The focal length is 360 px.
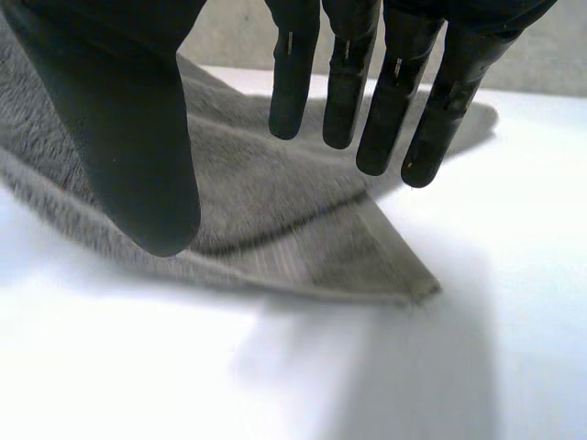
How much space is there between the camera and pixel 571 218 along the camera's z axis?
0.33m

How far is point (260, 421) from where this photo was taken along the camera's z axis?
222mm

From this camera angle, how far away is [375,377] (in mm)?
234

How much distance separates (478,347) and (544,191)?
0.686 feet

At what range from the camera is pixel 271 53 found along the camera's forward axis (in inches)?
28.93

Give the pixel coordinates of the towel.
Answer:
(276, 230)

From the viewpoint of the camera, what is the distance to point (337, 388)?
0.23 meters

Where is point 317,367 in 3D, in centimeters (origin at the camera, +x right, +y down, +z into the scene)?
(1.9, 10.2, 24.4)

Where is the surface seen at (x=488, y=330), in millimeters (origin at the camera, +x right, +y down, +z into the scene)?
(137, 79, 248)

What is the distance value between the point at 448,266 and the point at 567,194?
17.1cm

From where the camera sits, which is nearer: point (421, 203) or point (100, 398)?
point (100, 398)

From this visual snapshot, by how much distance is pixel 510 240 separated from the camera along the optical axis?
30.9 centimetres

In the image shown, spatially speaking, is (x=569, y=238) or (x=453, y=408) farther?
(x=569, y=238)

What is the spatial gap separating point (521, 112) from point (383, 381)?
45.1 cm

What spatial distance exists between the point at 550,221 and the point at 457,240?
9.4 centimetres

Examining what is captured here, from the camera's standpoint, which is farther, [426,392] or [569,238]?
[569,238]

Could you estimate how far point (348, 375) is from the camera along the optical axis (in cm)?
23.7

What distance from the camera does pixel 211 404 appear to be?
0.23 metres
